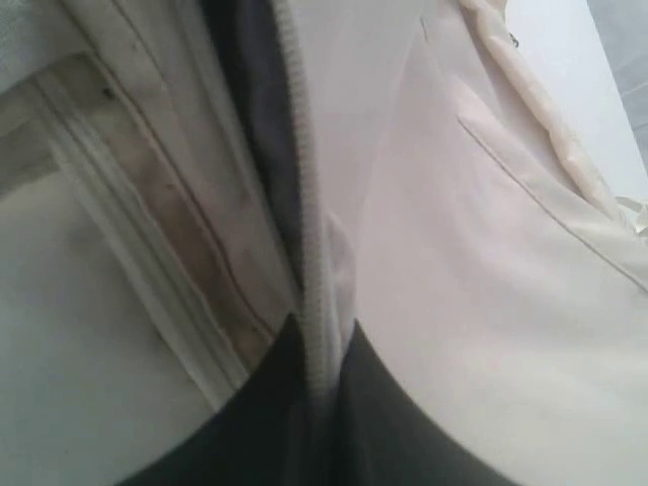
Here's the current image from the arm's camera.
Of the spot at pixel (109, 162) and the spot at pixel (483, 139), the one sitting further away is the spot at pixel (483, 139).
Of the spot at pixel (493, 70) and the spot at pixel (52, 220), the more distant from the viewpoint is the spot at pixel (493, 70).
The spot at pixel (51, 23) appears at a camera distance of 115 mm.
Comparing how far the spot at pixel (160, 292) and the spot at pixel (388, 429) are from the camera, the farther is the spot at pixel (160, 292).
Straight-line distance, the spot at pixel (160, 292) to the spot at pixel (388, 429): 75 mm.
